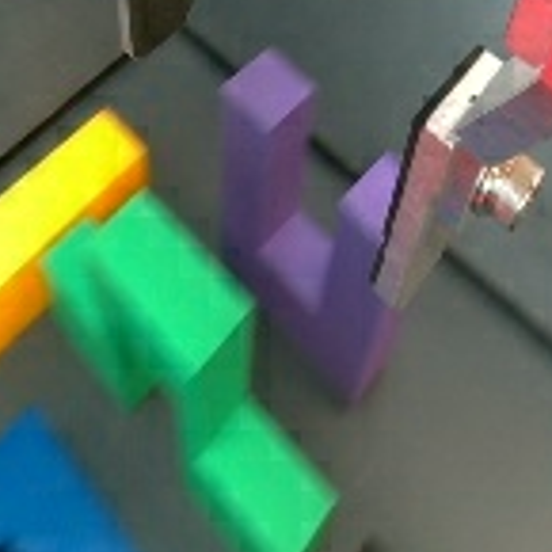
pixel (x=428, y=28) observed depth:
35.7 cm
pixel (x=428, y=28) distance from pixel (x=66, y=405):
26.0 cm
farther item, pixel (x=146, y=230) vs pixel (x=108, y=36):
pixel (x=108, y=36)
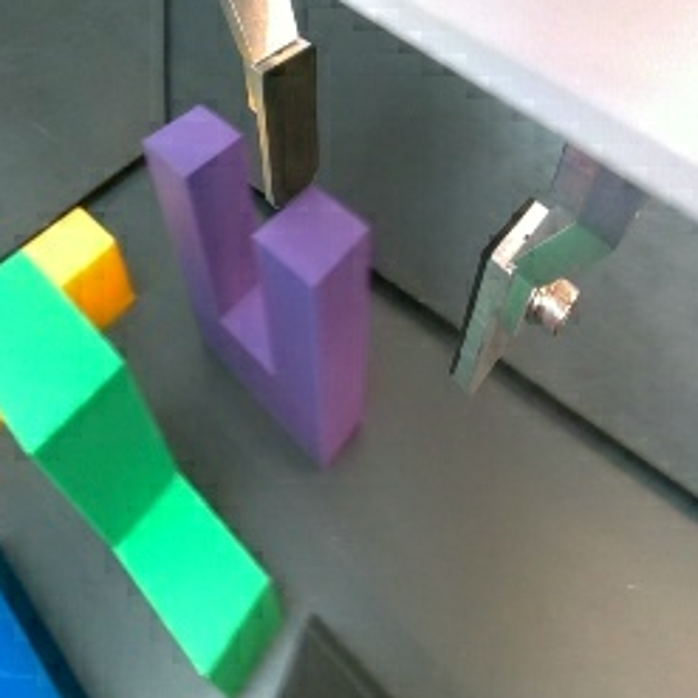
pixel (x=35, y=168) observed depth:
29.8 cm
pixel (x=413, y=91) distance from pixel (x=250, y=219):
12.3 cm
farther item, pixel (x=365, y=430) vs pixel (x=284, y=577):
pixel (x=365, y=430)
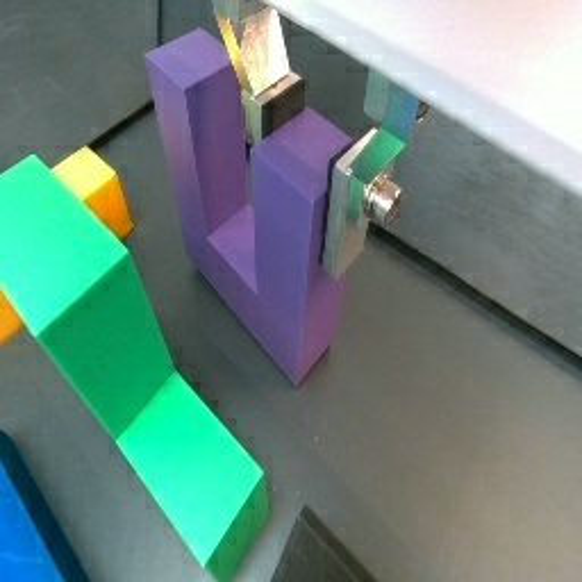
pixel (x=478, y=546) observed depth:
15.8 cm
pixel (x=451, y=485) distance from pixel (x=396, y=46):
15.8 cm
farther item, pixel (x=208, y=469) vs pixel (x=451, y=485):
pixel (x=451, y=485)
